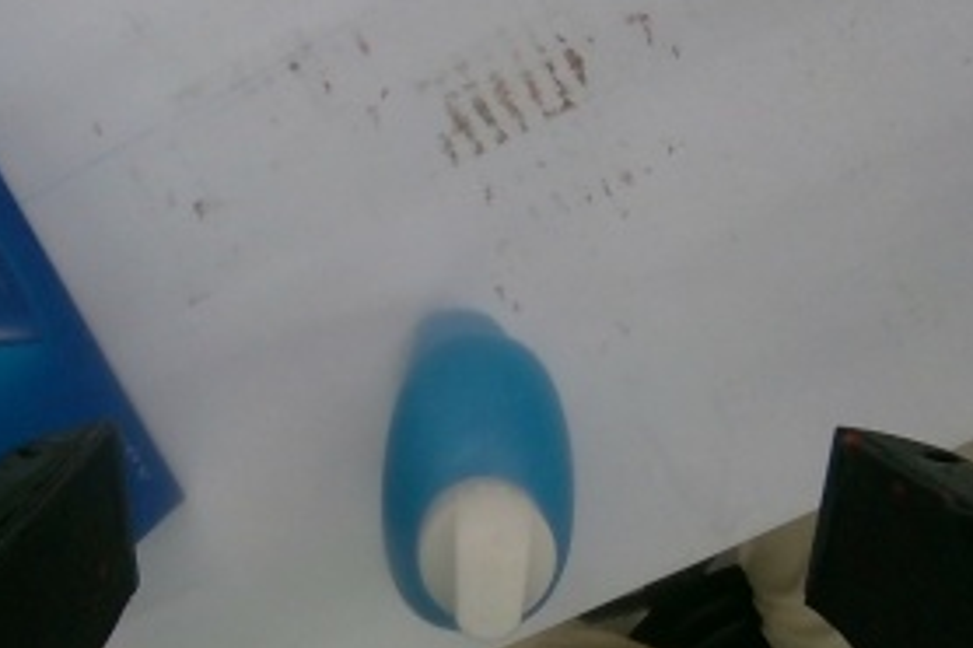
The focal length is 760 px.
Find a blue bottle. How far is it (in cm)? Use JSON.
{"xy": [477, 474], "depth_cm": 19.3}
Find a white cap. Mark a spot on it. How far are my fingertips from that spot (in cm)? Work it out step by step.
Where the fingertips would meet: at (456, 454), depth ≈ 11.4 cm
White cap: at (488, 544), depth ≈ 17.3 cm
Ahead = object depth − fingertip depth = 17.3 − 11.4 = 5.9 cm
Right of the fingertips ≈ 1.2 cm
Down from the fingertips ≈ 2.4 cm
Total distance = √(ahead² + right² + down²) = √(5.9² + 1.2² + 2.4²) = 6.5 cm
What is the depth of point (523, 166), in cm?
35.1
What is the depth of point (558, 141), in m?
0.35
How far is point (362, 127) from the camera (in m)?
0.35
